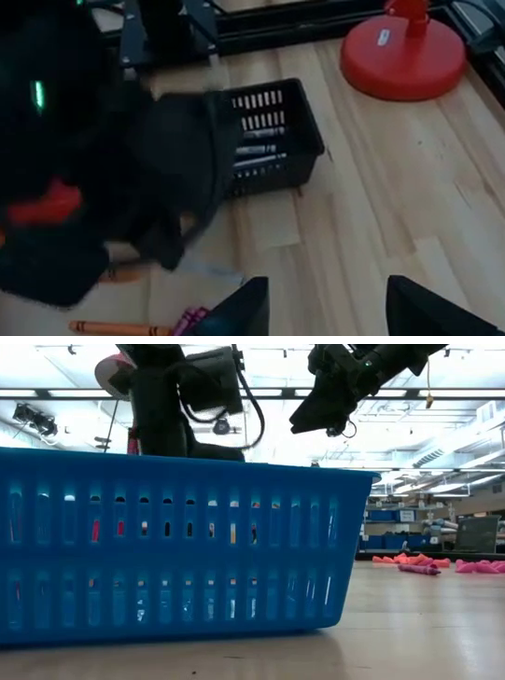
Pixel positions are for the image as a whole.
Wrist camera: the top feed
1. Tell me whether the black basket at column 265, row 135 sits left of the fingers. Reply YES or NO.
YES
